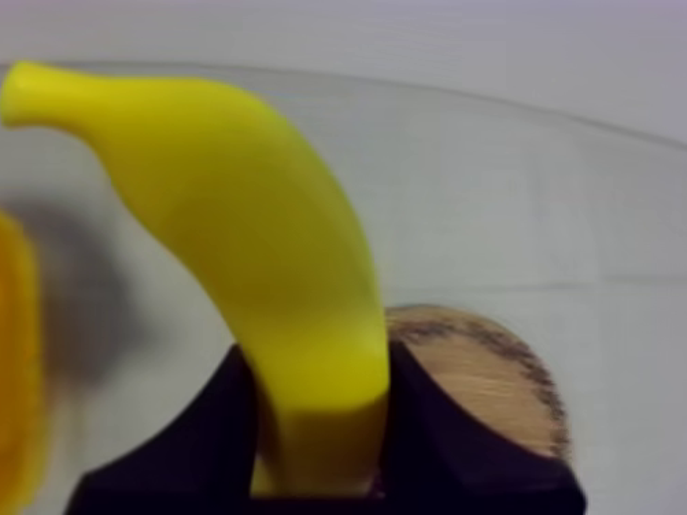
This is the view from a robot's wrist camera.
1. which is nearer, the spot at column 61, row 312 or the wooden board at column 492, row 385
the spot at column 61, row 312
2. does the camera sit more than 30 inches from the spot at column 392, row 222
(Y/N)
N
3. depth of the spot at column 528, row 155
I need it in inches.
22.9 inches
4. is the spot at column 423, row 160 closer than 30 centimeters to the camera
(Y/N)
N
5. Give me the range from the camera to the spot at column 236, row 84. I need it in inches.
19.5 inches
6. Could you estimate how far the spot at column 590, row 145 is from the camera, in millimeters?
622 millimeters
